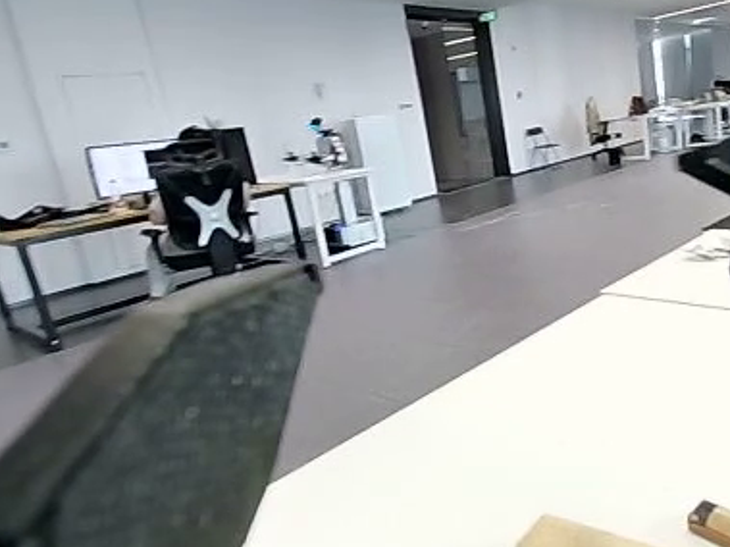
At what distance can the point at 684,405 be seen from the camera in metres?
0.499

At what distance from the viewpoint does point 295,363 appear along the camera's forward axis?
3.66 inches

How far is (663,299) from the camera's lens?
742mm

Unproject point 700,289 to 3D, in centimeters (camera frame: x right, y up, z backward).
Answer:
(46.6, -2.5, -74.6)

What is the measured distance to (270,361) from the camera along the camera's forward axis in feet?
0.279

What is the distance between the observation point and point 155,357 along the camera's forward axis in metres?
0.067

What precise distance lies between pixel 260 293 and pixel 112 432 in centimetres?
2.7

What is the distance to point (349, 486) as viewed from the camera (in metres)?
0.502

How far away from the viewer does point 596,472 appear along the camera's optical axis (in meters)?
0.443

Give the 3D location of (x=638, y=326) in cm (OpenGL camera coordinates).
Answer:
(34.0, -6.8, -68.2)

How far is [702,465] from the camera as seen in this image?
1.372ft

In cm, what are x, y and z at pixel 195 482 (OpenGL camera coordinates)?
(-1.8, -2.3, -7.0)

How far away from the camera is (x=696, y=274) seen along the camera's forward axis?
2.621 feet

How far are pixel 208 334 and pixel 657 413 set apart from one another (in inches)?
20.65
